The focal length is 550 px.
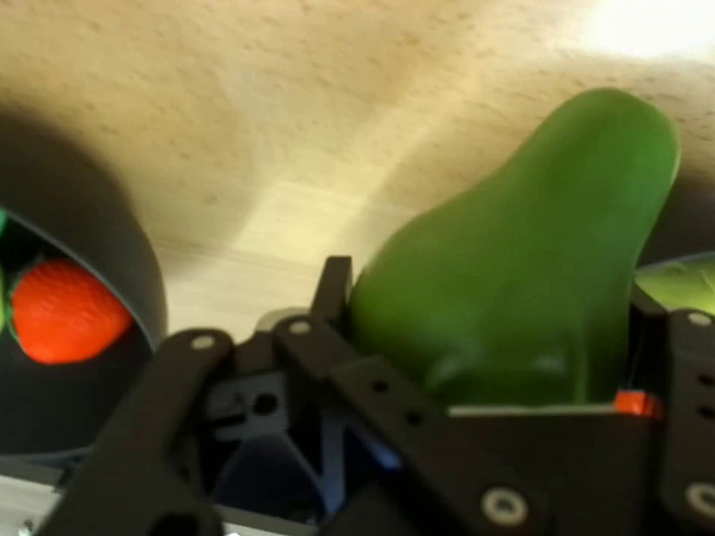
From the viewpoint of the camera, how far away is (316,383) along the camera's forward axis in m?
0.099

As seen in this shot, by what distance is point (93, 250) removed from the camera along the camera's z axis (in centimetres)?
17.1

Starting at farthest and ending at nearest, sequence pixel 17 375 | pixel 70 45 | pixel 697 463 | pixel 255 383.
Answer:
pixel 17 375 > pixel 70 45 > pixel 255 383 > pixel 697 463

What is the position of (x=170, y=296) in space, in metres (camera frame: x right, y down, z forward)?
(-0.089, 0.014, 0.264)

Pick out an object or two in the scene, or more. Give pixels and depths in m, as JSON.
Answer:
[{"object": "dark green pear-shaped plush fruit", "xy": [513, 245], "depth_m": 0.122}]

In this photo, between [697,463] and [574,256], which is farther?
[574,256]

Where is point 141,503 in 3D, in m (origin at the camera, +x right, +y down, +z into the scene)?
(-0.029, 0.032, 0.075)

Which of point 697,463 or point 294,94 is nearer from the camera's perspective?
point 697,463

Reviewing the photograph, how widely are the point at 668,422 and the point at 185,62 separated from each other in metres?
0.175

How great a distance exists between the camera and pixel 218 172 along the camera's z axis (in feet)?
0.707

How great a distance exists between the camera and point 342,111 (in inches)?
7.68

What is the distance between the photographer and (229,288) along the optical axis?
259mm

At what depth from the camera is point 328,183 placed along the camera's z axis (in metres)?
0.216

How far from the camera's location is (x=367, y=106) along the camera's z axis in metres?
0.194

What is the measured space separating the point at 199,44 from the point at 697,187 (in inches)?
7.39

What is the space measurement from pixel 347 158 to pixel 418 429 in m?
0.145

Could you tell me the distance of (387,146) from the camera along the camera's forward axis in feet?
0.668

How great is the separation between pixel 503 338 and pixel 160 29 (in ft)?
0.485
